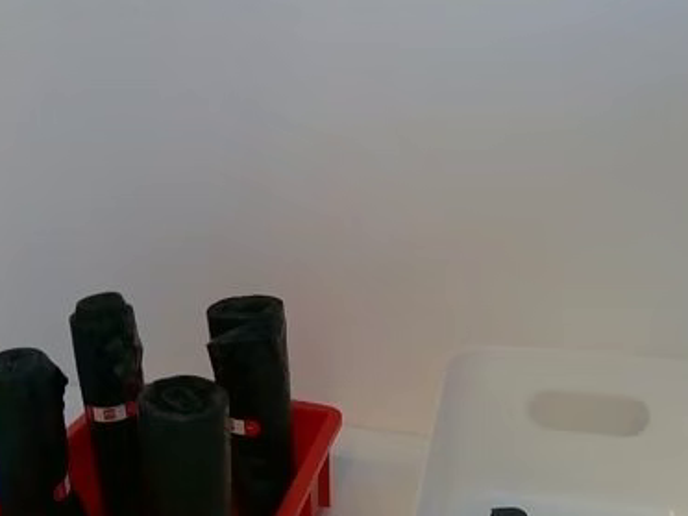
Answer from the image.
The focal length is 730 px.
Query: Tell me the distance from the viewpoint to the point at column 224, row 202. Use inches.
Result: 23.2
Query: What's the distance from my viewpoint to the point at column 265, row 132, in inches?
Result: 22.1
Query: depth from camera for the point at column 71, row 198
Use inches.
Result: 24.6
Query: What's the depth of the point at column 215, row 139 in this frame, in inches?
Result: 22.6
